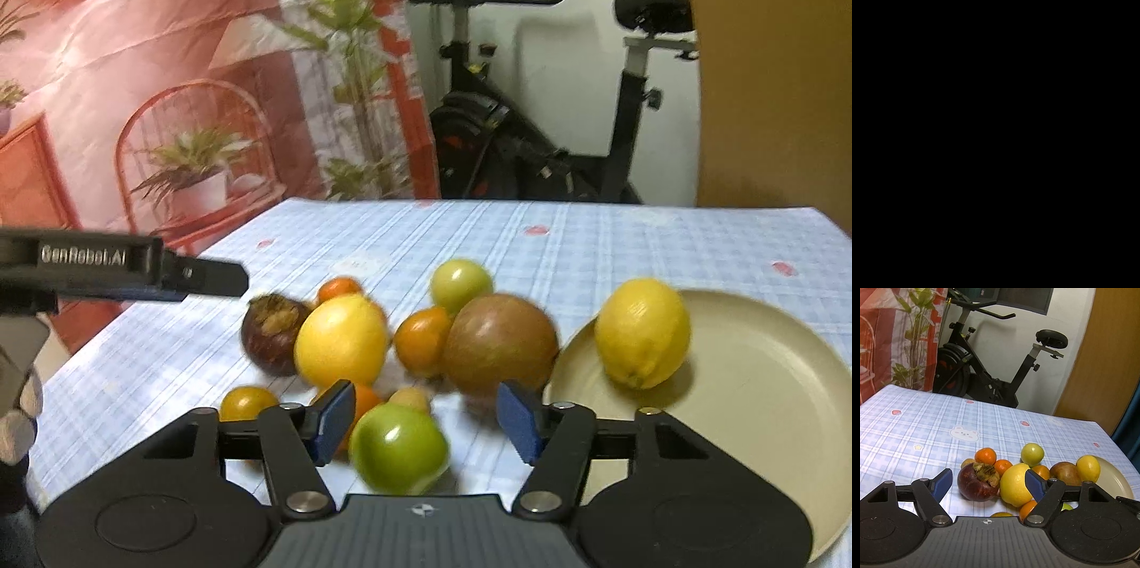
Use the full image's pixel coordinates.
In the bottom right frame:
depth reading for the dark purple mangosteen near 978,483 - 19.6 cm.
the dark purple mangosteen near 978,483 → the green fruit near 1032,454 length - 12.7 cm.
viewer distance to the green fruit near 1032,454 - 28.7 cm.
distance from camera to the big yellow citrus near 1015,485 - 20.6 cm.
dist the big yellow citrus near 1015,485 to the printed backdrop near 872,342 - 83.1 cm.
